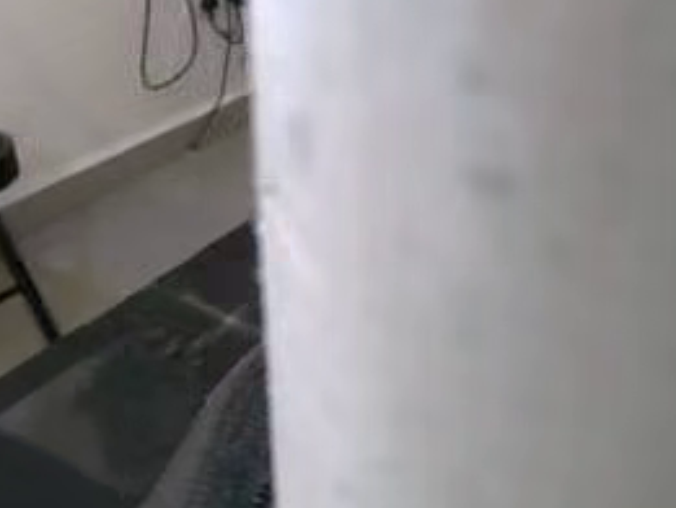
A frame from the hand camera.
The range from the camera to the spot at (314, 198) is 6.0cm.
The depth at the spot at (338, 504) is 6.6cm.
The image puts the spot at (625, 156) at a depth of 5.1cm.
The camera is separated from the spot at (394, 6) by 5.3cm.
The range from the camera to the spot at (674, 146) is 5.0cm.
